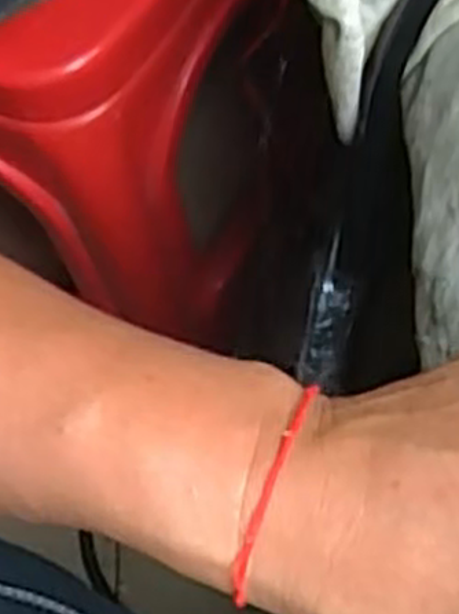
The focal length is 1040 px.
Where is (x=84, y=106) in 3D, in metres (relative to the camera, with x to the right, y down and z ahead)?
(-0.090, -0.125, 0.650)

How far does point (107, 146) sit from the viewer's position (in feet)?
2.255

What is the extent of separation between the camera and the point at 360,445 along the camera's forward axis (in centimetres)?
25.5

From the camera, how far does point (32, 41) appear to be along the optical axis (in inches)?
24.23

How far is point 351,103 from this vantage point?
1.480 feet

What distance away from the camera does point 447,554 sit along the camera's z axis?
23.2 cm

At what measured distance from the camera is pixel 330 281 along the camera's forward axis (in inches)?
20.02

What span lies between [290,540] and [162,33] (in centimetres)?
47.8

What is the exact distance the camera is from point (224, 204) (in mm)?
935

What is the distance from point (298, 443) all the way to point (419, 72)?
21.6cm

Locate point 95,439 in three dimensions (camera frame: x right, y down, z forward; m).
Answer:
(-0.033, 0.032, 0.262)

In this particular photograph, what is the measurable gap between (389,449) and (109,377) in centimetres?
7.4

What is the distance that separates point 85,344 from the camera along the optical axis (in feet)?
0.904

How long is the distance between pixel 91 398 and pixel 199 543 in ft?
0.147

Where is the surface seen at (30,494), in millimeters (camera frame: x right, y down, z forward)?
(-50, 47, 273)

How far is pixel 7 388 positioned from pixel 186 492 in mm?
53

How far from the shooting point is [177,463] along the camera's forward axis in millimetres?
259
